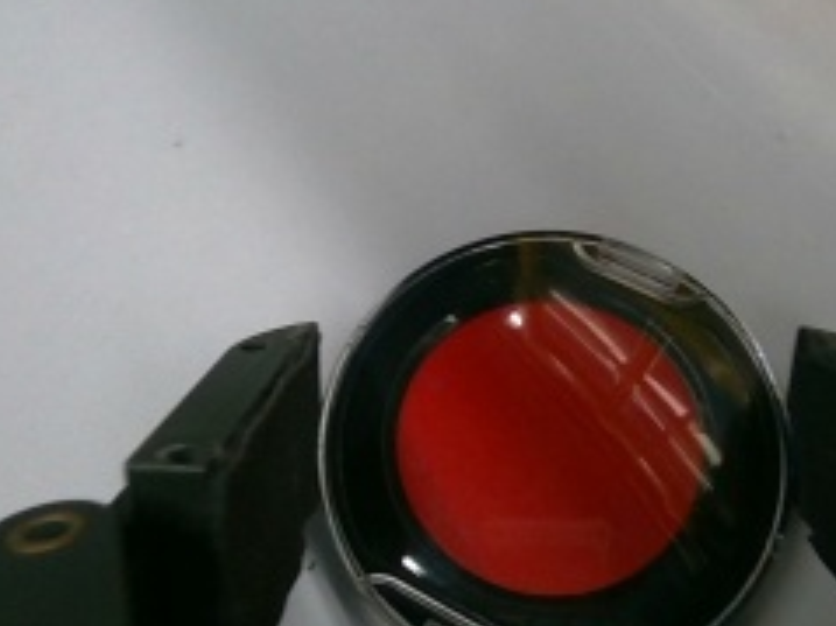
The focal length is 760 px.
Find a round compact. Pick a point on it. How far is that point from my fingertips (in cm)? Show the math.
Where the fingertips would meet: pixel (538, 362), depth: about 11.2 cm
Round compact: pixel (554, 431), depth: about 10.1 cm
Forward = object depth - fingertip depth = 10.1 - 11.2 = -1.1 cm
Right of the fingertips: about 0.1 cm
Down from the fingertips: about 0.9 cm
Distance = sqrt(forward^2 + right^2 + down^2) = sqrt((-1.1)^2 + 0.1^2 + 0.9^2) = 1.4 cm
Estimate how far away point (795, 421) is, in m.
0.088
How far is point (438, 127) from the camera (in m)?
0.133
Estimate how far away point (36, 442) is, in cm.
11.0
